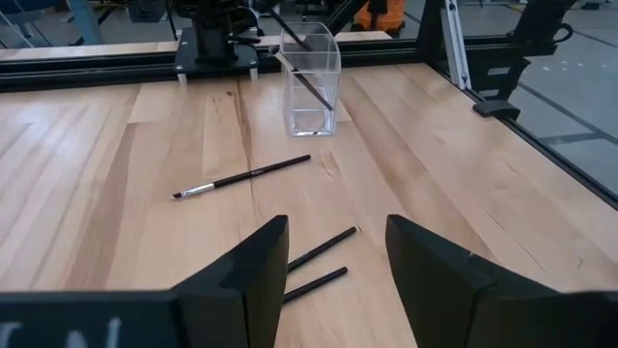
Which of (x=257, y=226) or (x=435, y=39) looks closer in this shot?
(x=257, y=226)

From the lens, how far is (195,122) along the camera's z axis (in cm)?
38.8

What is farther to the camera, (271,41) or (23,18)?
(23,18)

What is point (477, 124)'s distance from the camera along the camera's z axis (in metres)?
0.41

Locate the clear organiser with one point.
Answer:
[311,78]

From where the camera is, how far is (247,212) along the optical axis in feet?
0.92

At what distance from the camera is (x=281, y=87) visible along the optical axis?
0.47 metres

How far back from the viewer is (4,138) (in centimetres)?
35.1

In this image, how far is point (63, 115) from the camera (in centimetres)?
39.2

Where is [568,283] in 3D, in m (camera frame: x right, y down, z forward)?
(0.195, 0.081, 0.235)

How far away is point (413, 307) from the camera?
0.278 feet

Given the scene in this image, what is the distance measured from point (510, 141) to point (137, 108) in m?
0.48

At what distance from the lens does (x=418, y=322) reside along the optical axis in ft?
0.27

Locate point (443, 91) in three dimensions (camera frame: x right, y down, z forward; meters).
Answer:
(0.203, -0.131, 0.479)

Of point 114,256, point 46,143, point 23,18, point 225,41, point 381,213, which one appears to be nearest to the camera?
point 114,256

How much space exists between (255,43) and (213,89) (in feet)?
0.54

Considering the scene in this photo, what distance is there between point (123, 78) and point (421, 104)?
43.8 cm

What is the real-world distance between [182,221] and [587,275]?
1.079 ft
